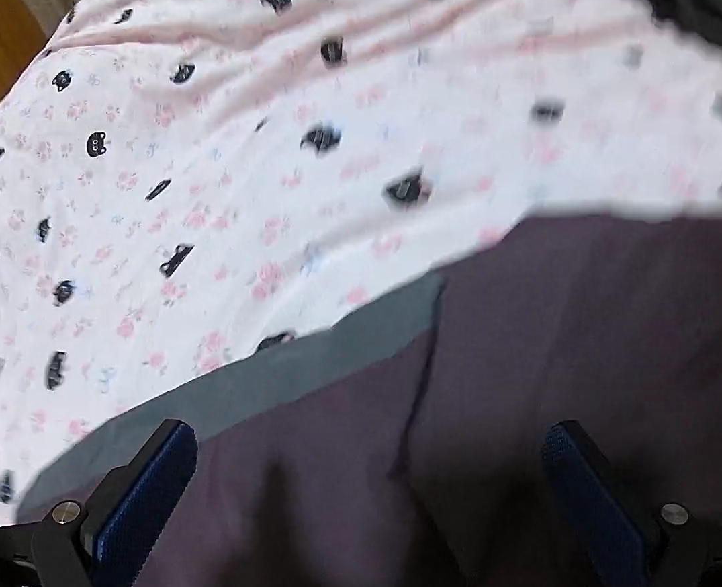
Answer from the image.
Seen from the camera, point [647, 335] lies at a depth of 12.2 centimetres.
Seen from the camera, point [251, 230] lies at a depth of 27.1 centimetres.
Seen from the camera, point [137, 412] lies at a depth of 18.9 centimetres.
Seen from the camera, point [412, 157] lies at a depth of 26.1 centimetres.
